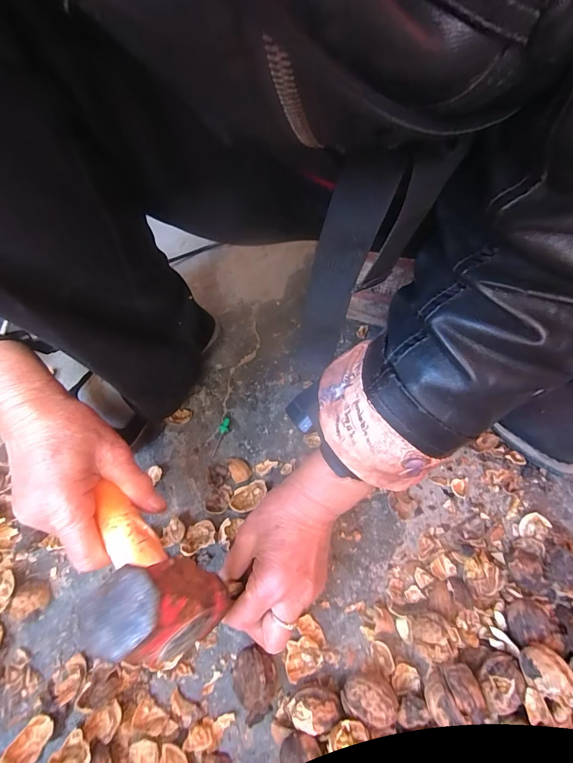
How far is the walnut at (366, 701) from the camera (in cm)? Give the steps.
Edge pixels: (341, 701), (398, 701)
Actual span: about 3.8 cm
Apparent span = 398 - 341 = 57 px
Focal length: about 370 px
Depth = focal length * actual span / apparent span = 370 * 3.8 / 57 = 24.7 cm
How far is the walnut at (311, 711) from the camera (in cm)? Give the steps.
Edge pixels: (288, 712), (341, 712)
Actual span: about 3.5 cm
Apparent span = 341 - 288 = 53 px
Depth = focal length * actual span / apparent span = 370 * 3.5 / 53 = 24.4 cm
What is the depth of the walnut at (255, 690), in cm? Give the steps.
Edge pixels: (243, 649), (267, 713)
Actual span: about 4.7 cm
Apparent span = sqrt((267 - 243)^2 + (713 - 649)^2) = 68 px
Depth = focal length * actual span / apparent span = 370 * 4.7 / 68 = 25.6 cm
